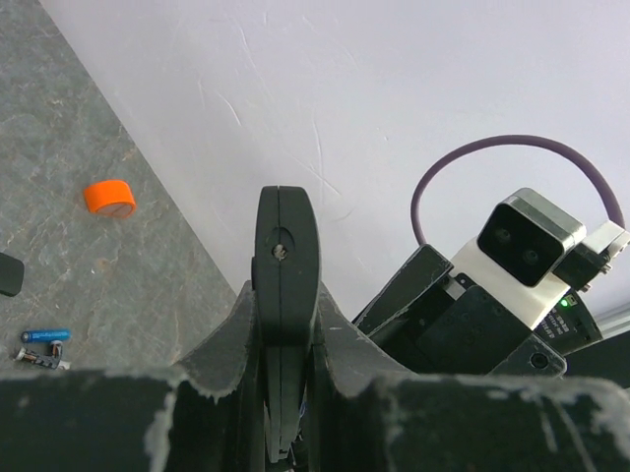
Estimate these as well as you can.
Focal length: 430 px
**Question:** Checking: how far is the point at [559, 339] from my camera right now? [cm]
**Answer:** 29.6 cm

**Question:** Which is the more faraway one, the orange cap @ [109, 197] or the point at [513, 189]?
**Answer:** the point at [513, 189]

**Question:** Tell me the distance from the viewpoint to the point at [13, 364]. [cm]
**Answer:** 33.4 cm

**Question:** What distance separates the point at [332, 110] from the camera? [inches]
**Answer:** 27.9 in

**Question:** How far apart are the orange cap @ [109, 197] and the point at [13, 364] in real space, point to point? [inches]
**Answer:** 9.4 in

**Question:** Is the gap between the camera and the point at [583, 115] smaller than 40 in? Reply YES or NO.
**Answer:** YES

